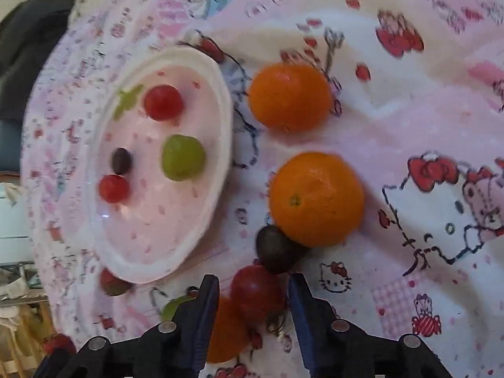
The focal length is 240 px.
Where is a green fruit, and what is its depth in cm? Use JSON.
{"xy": [183, 157], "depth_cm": 15.2}
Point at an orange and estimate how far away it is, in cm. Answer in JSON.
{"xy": [317, 195], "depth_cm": 9.2}
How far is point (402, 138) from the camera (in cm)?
9.7
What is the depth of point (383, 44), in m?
0.09
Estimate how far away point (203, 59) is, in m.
0.14
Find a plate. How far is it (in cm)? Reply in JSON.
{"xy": [144, 236], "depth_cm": 19.8}
